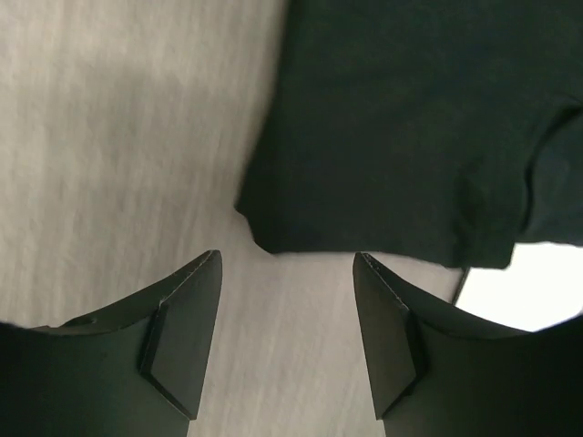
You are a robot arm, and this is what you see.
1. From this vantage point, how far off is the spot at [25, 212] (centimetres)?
around 14.8 centimeters
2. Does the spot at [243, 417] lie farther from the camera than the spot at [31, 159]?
yes
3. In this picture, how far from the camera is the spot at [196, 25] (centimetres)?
around 16.2 centimeters
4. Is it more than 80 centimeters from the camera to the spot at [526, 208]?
no
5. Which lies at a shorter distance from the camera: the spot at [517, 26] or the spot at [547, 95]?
the spot at [517, 26]
